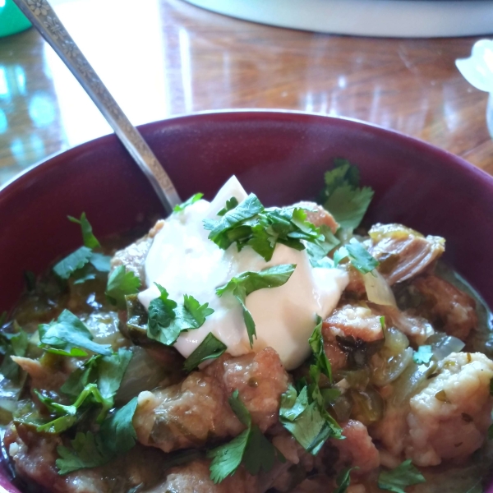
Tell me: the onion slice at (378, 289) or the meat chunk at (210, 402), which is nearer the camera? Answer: meat chunk
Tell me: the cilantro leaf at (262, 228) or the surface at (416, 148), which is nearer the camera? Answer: cilantro leaf at (262, 228)
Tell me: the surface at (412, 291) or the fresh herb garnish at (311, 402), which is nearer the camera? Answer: fresh herb garnish at (311, 402)
